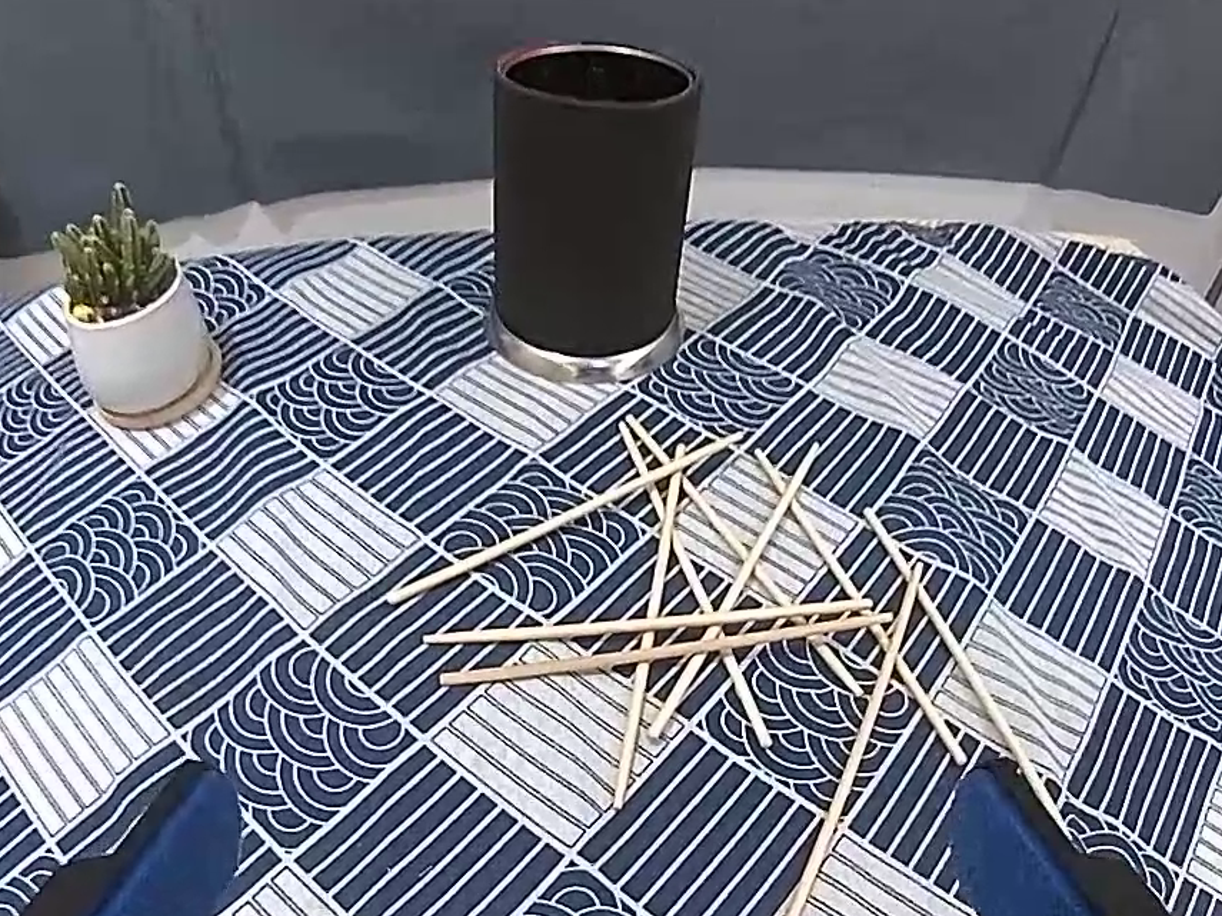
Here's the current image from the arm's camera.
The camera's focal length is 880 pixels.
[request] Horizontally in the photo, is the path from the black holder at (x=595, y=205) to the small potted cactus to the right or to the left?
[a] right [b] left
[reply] b
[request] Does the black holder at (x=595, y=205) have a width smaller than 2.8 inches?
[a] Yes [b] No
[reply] b
